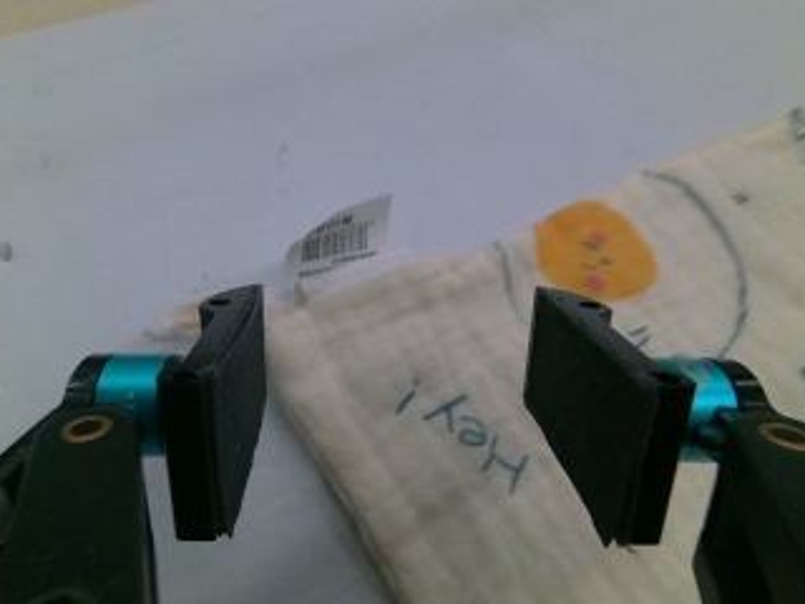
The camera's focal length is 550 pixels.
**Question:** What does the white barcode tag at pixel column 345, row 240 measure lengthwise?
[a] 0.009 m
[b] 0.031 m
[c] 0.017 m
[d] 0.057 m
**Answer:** b

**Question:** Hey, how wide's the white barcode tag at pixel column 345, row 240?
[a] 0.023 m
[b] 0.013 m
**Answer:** b

